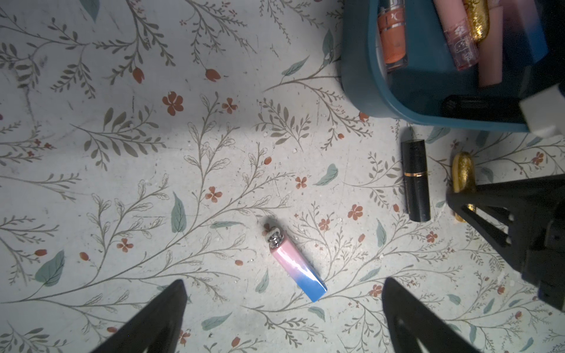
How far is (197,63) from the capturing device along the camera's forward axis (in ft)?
0.537

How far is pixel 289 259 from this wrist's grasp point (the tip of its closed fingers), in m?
0.091

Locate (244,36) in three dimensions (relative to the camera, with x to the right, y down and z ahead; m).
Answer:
(-0.032, -0.110, 0.167)

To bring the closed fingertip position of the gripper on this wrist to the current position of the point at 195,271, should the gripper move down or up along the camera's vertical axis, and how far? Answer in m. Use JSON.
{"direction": "down", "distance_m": 0.036}

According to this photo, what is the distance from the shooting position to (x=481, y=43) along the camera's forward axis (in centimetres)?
18.7

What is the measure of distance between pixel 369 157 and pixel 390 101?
0.084 meters

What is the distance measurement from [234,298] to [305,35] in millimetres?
245

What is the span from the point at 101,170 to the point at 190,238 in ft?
0.292

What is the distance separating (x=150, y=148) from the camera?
167 mm

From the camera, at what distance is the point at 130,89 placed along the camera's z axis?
158 mm

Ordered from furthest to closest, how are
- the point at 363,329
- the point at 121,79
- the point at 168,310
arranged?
the point at 363,329 > the point at 121,79 > the point at 168,310

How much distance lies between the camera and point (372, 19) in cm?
11.9

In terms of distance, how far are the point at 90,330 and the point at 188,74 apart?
0.770 ft

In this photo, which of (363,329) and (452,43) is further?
(363,329)

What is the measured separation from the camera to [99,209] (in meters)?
0.168

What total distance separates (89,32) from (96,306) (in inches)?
8.48

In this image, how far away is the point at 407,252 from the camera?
229 millimetres

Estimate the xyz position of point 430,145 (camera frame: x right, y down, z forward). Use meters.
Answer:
(0.159, -0.032, 0.213)

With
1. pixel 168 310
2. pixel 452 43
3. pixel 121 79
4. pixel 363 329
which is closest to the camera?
pixel 168 310

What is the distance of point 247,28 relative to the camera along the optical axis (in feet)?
0.546

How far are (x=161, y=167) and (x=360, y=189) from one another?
0.191 m

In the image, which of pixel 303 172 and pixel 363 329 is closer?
pixel 303 172

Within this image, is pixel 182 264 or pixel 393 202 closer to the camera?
pixel 182 264

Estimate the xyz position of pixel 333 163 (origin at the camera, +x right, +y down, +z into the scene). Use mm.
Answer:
(51, -12, 197)

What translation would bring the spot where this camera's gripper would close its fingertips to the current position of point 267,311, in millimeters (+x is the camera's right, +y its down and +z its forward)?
(-16, 84, 115)

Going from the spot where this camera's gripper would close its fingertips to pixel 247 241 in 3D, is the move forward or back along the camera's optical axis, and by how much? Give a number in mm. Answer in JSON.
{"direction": "forward", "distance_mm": 100}

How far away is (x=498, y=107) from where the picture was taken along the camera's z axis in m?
0.193
